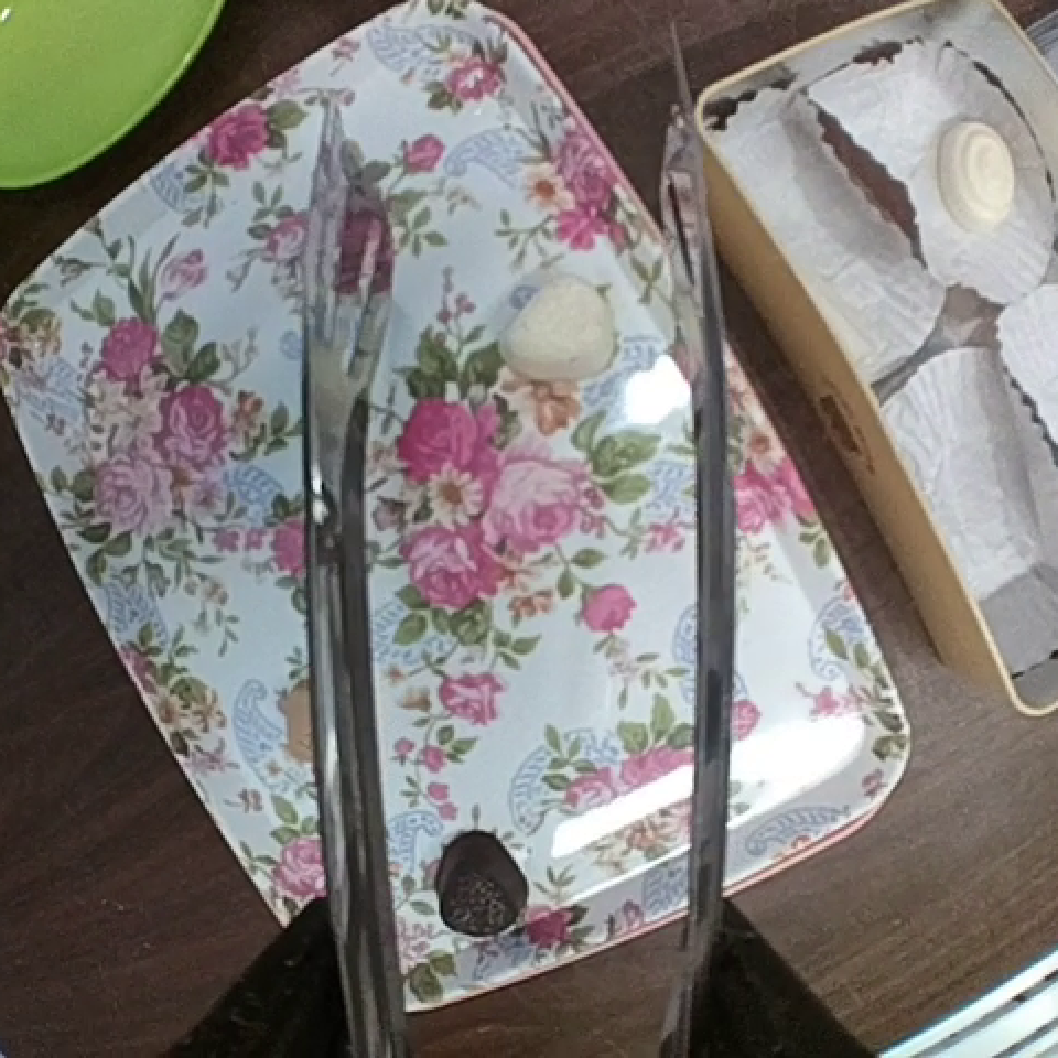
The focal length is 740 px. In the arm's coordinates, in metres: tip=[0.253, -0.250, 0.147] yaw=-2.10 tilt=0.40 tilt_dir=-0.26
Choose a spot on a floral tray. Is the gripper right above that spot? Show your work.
Floral tray: pixel (527, 505)
Going straight down, the gripper lands at: (567, 710)
Gap right in the picture: about -0.012 m
Gap up in the picture: about 0.062 m
Picture right, in the arm's axes = (cos(yaw), sin(yaw)) = (cos(-2.10), sin(-2.10)) = (-0.505, -0.863)
Picture up, in the arm's axes = (-sin(yaw), cos(yaw)) = (0.863, -0.505)
Move = gap right * picture right + gap up * picture up = -0.012 * (-0.505, -0.863) + 0.062 * (0.863, -0.505) = (0.060, -0.021) m
New position = tip + move = (0.253, -0.250) + (0.060, -0.021) = (0.313, -0.271) m
Length of the move = sqrt(0.060^2 + (-0.021)^2) = 0.064 m
Lined up (within 0.02 m)? 0.064 >= 0.02, so no
